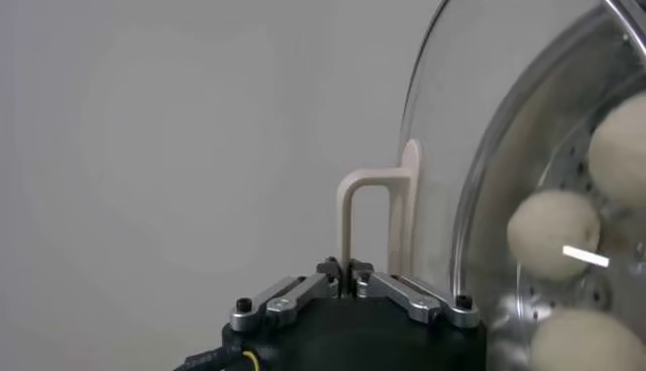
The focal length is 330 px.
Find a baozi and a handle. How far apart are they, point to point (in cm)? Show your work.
Baozi: at (552, 235), depth ≈ 26.4 cm
Handle: at (372, 212), depth ≈ 55.2 cm
Difference in the image plane ≈ 10.4 cm
Depth difference = 55.2 - 26.4 = 28.8 cm
Total distance = sqrt(difference in the image plane^2 + depth difference^2) = sqrt(10.4^2 + 28.8^2) = 30.6 cm
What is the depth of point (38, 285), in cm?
61.0
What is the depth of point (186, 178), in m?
0.562
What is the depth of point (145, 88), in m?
0.540
